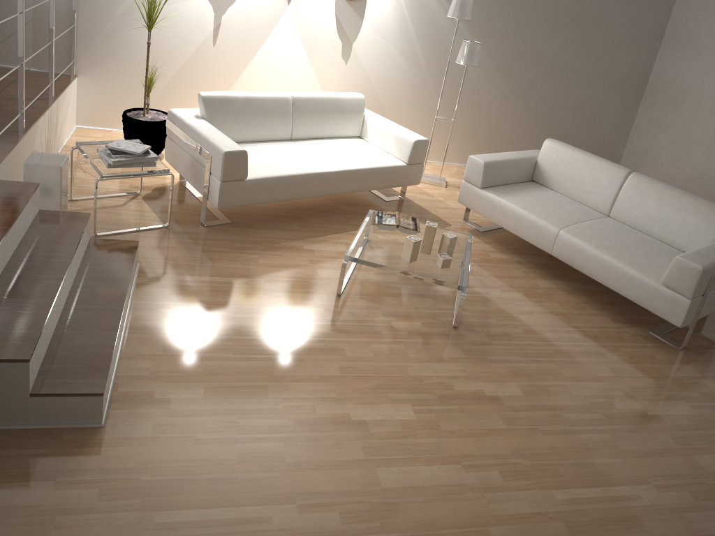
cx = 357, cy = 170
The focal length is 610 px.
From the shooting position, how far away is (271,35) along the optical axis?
5366 mm

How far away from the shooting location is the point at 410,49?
5.68 metres

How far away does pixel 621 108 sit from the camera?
6415mm

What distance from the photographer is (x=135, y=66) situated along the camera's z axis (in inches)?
205

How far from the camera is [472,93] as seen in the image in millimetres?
5982

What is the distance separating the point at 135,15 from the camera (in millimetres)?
5069

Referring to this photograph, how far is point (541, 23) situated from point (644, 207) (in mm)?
2374

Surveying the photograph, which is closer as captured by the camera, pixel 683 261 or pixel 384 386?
pixel 384 386

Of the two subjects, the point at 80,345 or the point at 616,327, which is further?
the point at 616,327

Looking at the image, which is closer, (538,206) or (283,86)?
(538,206)

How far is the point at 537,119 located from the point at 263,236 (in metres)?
3.46

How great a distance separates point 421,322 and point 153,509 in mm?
1718

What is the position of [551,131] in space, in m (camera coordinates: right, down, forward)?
(2.01, -0.40, 6.33)

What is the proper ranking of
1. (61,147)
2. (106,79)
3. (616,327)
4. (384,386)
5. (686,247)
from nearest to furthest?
(384,386)
(616,327)
(686,247)
(61,147)
(106,79)

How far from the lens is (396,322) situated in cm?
333

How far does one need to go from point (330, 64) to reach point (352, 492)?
3973mm

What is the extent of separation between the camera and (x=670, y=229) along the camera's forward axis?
13.3 feet

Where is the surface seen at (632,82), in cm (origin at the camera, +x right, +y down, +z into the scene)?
(284, -91, 633)

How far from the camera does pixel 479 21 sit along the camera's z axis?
5.73 meters

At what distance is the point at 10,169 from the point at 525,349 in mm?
3058

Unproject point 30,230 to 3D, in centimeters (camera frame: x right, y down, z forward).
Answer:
(-159, 29, 297)

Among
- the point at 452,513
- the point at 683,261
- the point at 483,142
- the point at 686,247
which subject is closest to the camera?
the point at 452,513

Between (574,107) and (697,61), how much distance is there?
3.85ft
